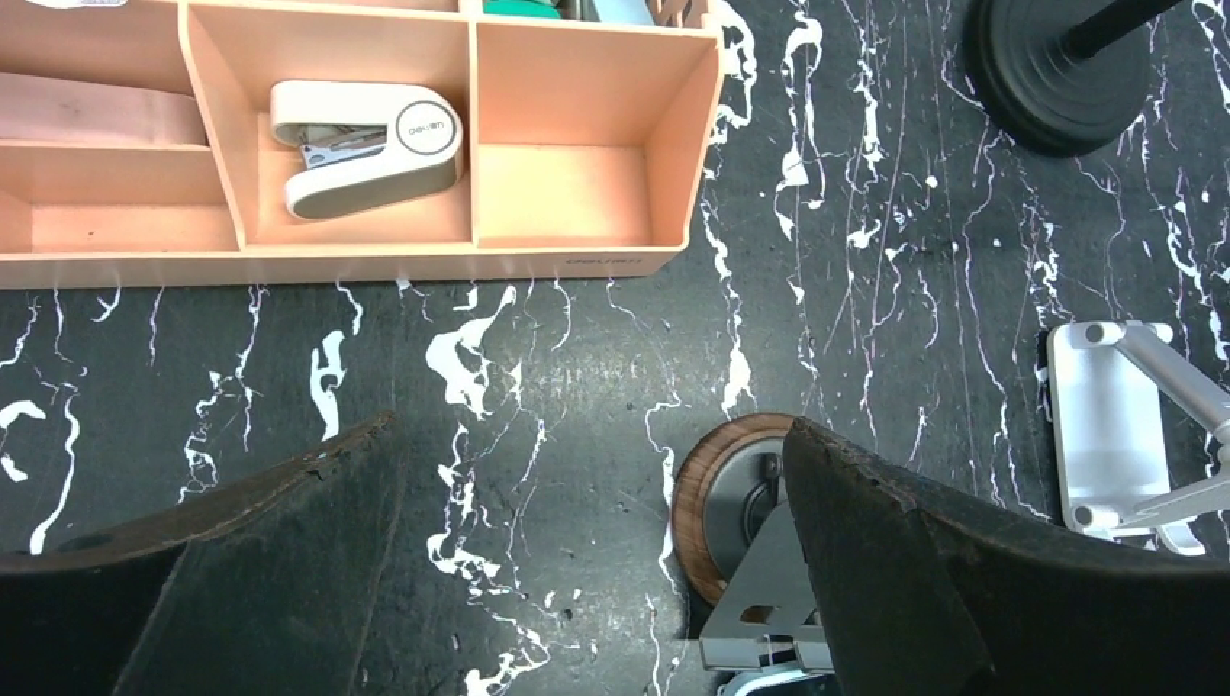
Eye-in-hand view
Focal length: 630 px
quick depth q: does the round stand near <1061, 97> need to go farther from the cam or closer to the cam to get to the white stapler?
(A) farther
(B) closer
=> B
Hey, can you tell me if the white stapler is wider than 12 centimeters?
(A) No
(B) Yes
=> A
Along the horizontal axis of the image, is the round stand near <1061, 97> left or right of the white stapler?
(A) right
(B) left
=> A
